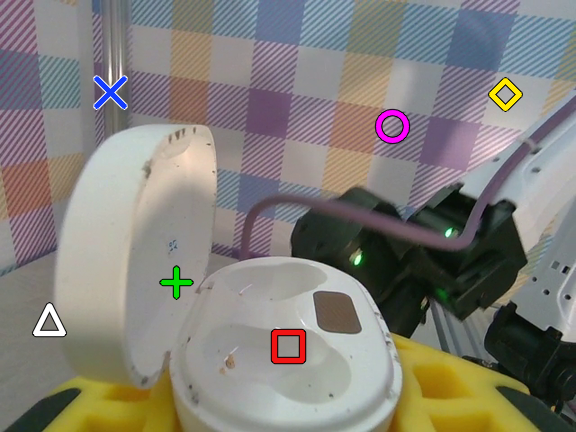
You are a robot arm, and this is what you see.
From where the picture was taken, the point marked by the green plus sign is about 8 centimetres away.
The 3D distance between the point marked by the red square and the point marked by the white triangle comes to 55 centimetres.
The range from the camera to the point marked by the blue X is 74 centimetres.
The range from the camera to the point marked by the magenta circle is 67 centimetres.
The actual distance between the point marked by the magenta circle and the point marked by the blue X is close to 58 centimetres.
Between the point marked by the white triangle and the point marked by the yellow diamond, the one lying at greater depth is the point marked by the yellow diamond.
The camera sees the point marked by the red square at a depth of 6 centimetres.
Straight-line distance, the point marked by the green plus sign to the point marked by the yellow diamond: 71 centimetres.
